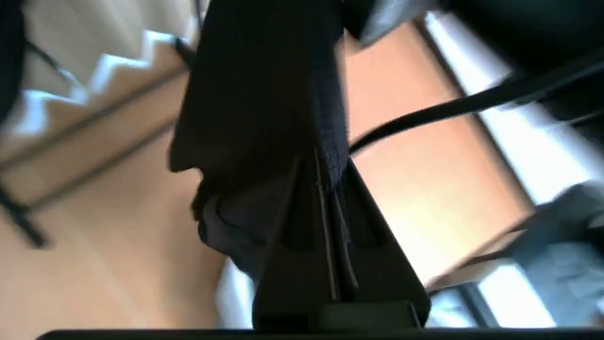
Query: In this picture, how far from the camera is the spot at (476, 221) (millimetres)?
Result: 1463 millimetres
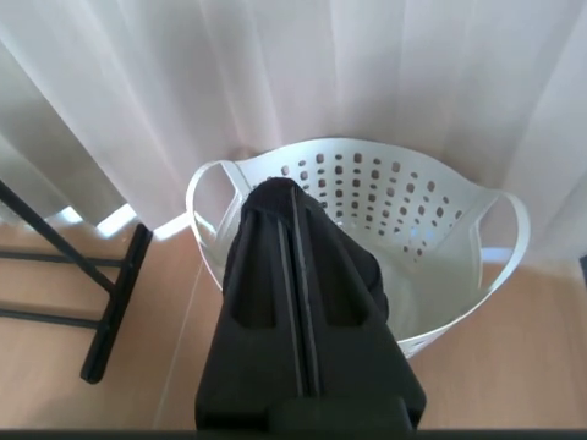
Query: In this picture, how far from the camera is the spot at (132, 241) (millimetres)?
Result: 1015 millimetres
